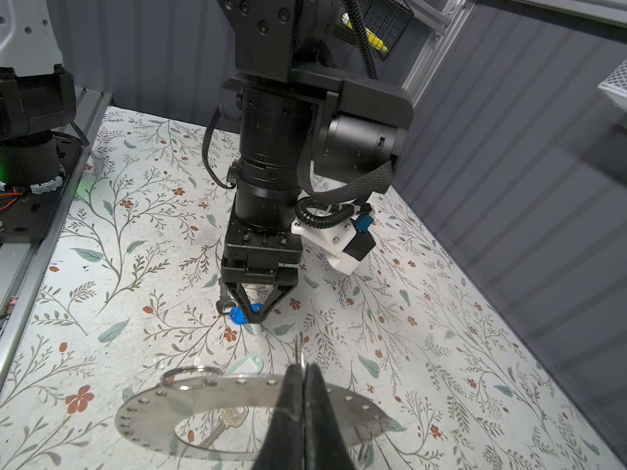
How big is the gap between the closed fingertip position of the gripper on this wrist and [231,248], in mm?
136

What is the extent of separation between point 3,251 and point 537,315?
81.0 centimetres

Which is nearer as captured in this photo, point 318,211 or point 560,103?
point 318,211

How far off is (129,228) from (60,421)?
205 mm

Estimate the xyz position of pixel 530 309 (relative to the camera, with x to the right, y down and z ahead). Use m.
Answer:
(0.425, 0.135, 0.536)

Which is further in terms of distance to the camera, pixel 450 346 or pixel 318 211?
pixel 450 346

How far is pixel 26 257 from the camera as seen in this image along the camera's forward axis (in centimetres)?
26.9

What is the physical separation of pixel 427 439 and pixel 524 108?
602 mm

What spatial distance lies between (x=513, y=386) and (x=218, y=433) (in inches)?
17.32

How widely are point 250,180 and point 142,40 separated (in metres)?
0.529

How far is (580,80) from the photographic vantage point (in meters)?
0.480

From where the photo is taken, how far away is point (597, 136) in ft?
1.514

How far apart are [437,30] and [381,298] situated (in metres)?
0.657

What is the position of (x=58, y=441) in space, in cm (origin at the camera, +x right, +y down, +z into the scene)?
(-19.1, 14.5, 19.4)

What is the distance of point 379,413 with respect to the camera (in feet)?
0.357

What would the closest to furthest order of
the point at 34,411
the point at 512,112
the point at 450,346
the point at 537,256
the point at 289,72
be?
1. the point at 289,72
2. the point at 34,411
3. the point at 450,346
4. the point at 537,256
5. the point at 512,112

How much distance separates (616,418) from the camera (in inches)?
17.40

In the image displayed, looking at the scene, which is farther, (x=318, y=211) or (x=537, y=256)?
(x=537, y=256)

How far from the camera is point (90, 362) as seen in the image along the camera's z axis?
232 millimetres

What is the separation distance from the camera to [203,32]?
20.84 inches

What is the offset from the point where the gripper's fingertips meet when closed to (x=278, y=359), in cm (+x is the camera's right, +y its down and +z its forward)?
(-3.6, 8.5, 20.8)

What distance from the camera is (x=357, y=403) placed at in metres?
0.105

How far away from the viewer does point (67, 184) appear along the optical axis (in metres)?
0.349

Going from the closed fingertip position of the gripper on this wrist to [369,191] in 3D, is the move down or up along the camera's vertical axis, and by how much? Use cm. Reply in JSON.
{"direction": "up", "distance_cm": 7.7}

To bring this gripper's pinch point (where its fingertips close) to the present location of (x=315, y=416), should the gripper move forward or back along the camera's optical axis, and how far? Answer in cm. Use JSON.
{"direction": "back", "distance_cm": 2.6}

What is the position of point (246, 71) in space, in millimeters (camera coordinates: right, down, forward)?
(-43, -96, 162)

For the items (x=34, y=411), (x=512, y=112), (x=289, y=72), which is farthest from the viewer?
(x=512, y=112)
